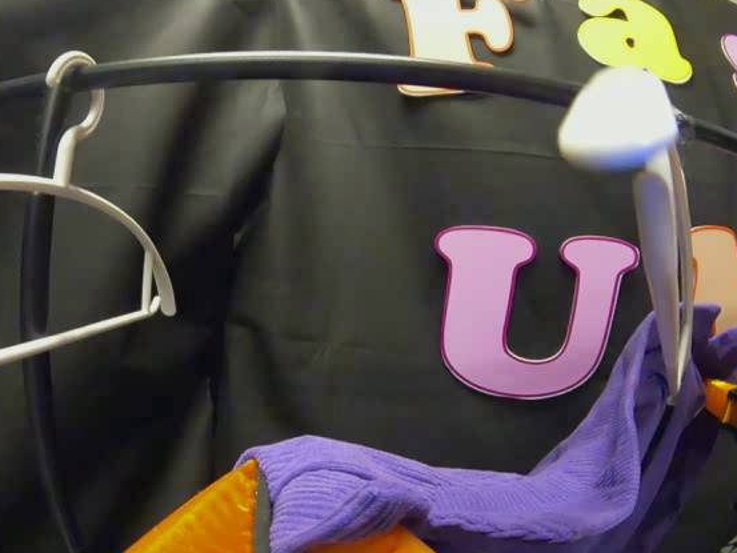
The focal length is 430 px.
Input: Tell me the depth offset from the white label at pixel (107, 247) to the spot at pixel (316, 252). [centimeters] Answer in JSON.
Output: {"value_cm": null}
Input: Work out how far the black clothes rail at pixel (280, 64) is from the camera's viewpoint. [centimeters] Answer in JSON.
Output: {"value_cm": 18.6}
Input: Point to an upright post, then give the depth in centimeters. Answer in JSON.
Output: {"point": [33, 311], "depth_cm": 18.3}
